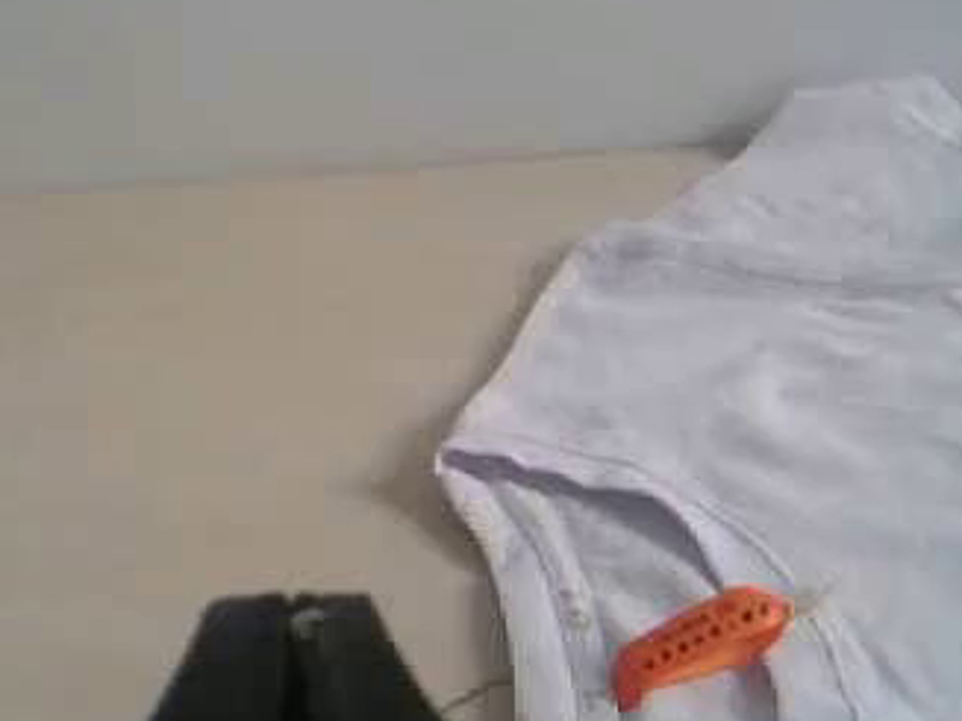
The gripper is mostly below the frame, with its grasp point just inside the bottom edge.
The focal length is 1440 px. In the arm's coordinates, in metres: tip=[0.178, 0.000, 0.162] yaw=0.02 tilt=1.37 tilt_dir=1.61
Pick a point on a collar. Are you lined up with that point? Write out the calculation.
Collar: pixel (536, 634)
Where the gripper would land, going straight down: below the image
Error right in the image ≈ 0.057 m
Error up in the image ≈ 0.216 m
Image right, in the arm's axes = (cos(yaw), sin(yaw)) = (cos(0.02), sin(0.02)) = (1.000, 0.020)
Image up, in the arm's axes = (-sin(yaw), cos(yaw)) = (-0.020, 1.000)
Move = error right × image right + error up × image up = 0.057 × (1.000, 0.020) + 0.216 × (-0.020, 1.000) = (0.053, 0.217) m
New position = tip + move = (0.178, 0.000) + (0.053, 0.217) = (0.231, 0.217) m
Distance to move = √(0.053² + 0.217²) = 0.223 m
Lined up (within 0.02 m)? 0.223 ≥ 0.02, so no
